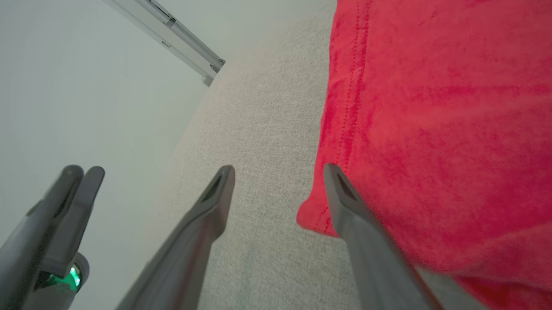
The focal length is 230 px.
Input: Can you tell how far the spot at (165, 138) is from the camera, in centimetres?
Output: Roughly 102.6 centimetres from the viewpoint.
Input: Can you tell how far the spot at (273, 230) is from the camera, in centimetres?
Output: Roughly 18.2 centimetres from the viewpoint.
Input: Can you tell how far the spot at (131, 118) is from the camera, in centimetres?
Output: Roughly 93.3 centimetres from the viewpoint.
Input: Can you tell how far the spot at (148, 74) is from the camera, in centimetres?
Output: Roughly 96.0 centimetres from the viewpoint.
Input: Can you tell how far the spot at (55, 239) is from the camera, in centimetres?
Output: Roughly 11.4 centimetres from the viewpoint.
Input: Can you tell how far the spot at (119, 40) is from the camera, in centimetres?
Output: Roughly 88.2 centimetres from the viewpoint.
